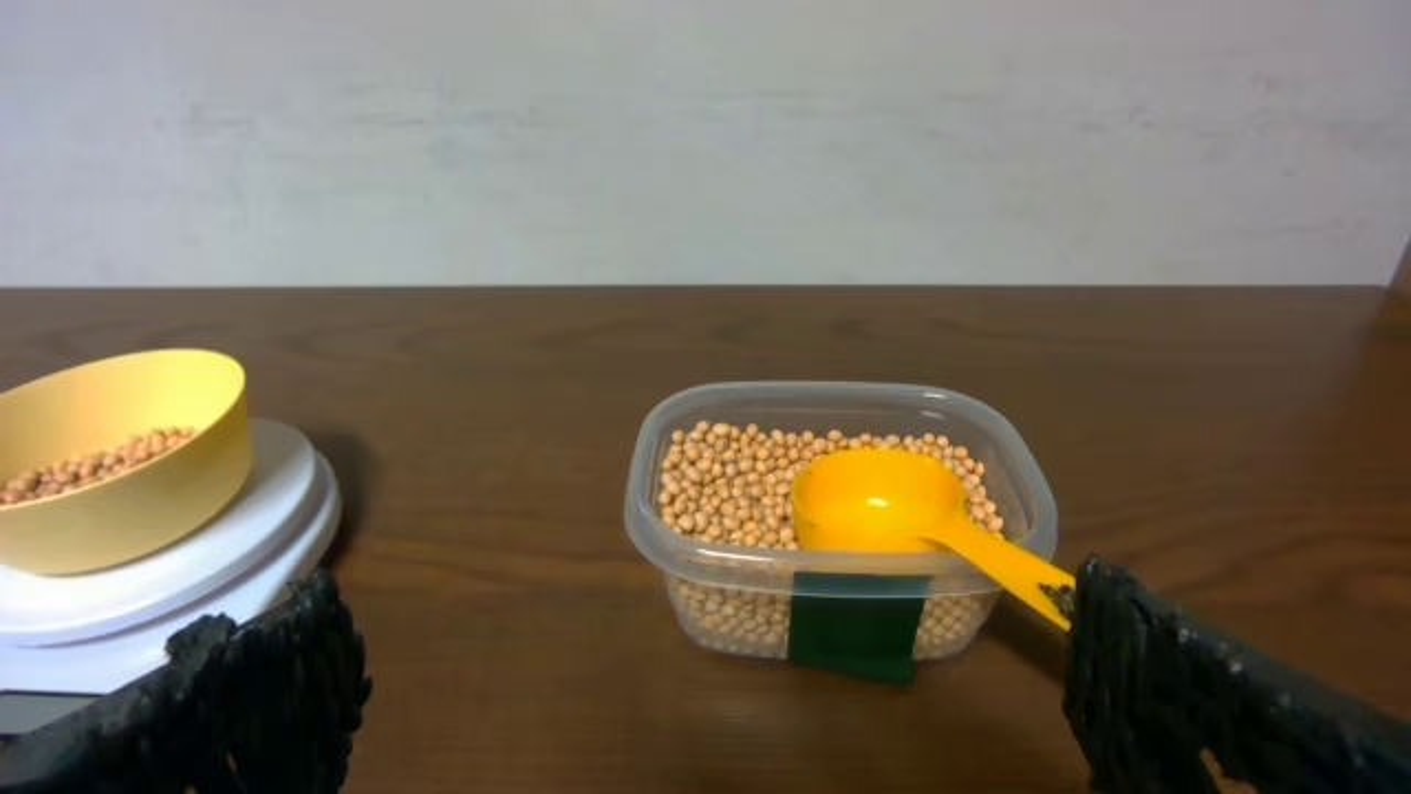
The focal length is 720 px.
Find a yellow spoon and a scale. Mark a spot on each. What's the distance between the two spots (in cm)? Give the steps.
Yellow spoon: at (878, 497), depth ≈ 29.1 cm
Scale: at (91, 625), depth ≈ 26.9 cm
Difference in the image plane ≈ 30.7 cm
Depth difference = 29.1 - 26.9 = 2.2 cm
Total distance = √(difference in the image plane² + depth difference²) = √(30.7² + 2.2²) = 30.8 cm
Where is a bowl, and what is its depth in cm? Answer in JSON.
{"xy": [76, 411], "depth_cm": 33.2}
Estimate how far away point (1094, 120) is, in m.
0.534
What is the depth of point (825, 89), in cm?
53.0
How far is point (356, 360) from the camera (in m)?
0.521
